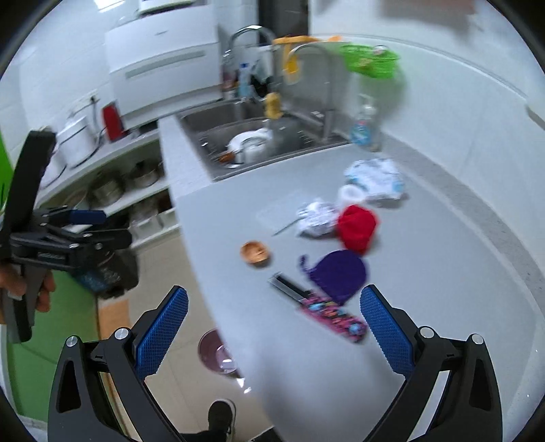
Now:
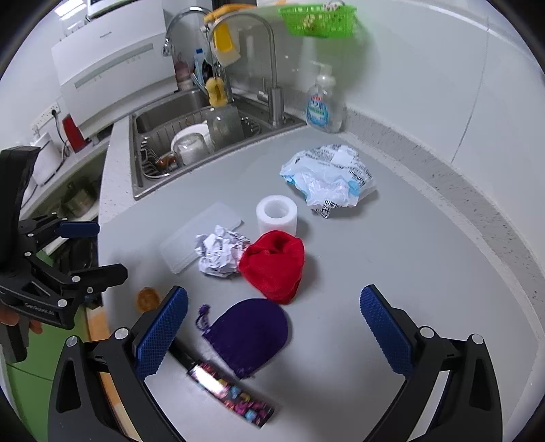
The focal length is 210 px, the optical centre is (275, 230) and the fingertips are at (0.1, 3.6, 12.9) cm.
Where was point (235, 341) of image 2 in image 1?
[331, 278]
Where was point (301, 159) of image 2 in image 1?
[360, 165]
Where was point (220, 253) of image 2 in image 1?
[322, 214]
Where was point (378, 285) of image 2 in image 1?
[415, 256]
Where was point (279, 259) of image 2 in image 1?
[365, 218]
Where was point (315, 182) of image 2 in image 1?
[372, 181]
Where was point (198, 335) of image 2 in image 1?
[303, 274]
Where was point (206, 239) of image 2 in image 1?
[309, 205]
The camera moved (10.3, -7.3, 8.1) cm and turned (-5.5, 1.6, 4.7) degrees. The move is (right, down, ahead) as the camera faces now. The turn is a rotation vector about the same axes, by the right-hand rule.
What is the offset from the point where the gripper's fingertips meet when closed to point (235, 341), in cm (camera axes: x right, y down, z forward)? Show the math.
Match in image 1: (331, 278)
Lens distortion: too large to triangulate
Depth: about 17.3 cm
Right of the camera: about -3.7 cm
Down from the camera: about 10.4 cm
From the fingertips = (right, down, depth) - fingertips = (-3.7, 10.4, 17.3) - (0.1, 3.6, 12.9) = (-3.8, 6.8, 4.4) cm
Is that point where the fingertips would close? no
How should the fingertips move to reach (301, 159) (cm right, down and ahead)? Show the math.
Match in image 1: (360, 165)
Lens distortion: too large to triangulate
Depth: about 26.6 cm
Right of the camera: about 3.4 cm
Down from the camera: about -9.4 cm
From the fingertips = (right, down, depth) - fingertips = (3.4, -9.4, 26.6) - (0.1, 3.6, 12.9) = (3.3, -13.0, 13.7) cm
Is that point where the fingertips would close? no
